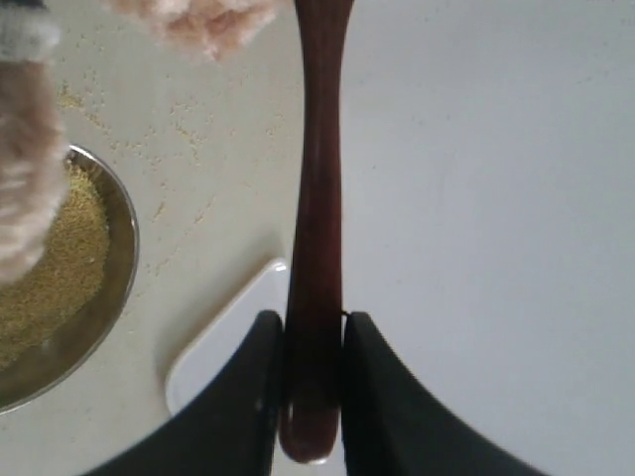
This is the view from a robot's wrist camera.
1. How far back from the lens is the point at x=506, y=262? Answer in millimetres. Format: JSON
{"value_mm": 524}
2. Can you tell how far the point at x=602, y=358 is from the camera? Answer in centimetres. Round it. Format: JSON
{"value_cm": 50}
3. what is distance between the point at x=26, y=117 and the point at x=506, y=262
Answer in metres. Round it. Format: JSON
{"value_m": 0.50}
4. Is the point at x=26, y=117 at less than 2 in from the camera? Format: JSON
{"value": false}
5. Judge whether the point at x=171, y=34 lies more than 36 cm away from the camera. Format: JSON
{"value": false}
